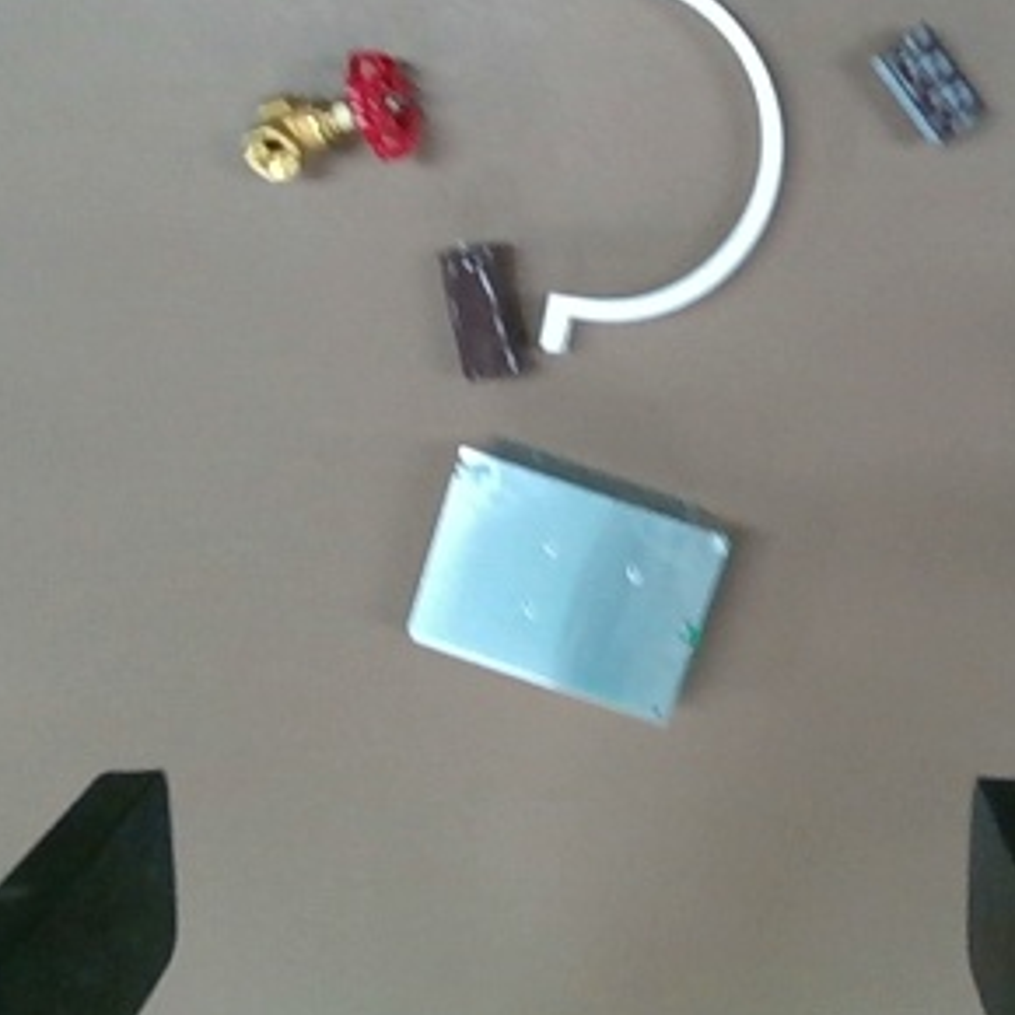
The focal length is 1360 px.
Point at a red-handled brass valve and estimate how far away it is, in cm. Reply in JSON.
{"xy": [383, 113], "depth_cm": 60.1}
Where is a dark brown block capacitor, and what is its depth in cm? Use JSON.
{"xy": [477, 271], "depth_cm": 62.9}
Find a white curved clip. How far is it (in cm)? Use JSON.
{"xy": [561, 309], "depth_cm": 63.0}
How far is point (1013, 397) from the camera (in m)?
0.64
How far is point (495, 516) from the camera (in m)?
0.63
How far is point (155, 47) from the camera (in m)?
0.65
